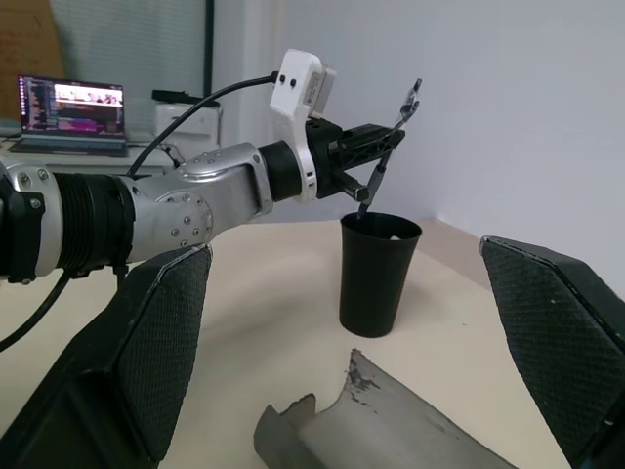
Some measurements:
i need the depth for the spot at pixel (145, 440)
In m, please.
around 0.064 meters

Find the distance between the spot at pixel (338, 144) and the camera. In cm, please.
around 32.3 centimeters

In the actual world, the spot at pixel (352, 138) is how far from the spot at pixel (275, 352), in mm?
around 208 millimeters

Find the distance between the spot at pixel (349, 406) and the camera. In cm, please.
around 30.0 centimeters

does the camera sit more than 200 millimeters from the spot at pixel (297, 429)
yes

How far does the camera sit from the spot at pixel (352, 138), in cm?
around 33.3 centimeters

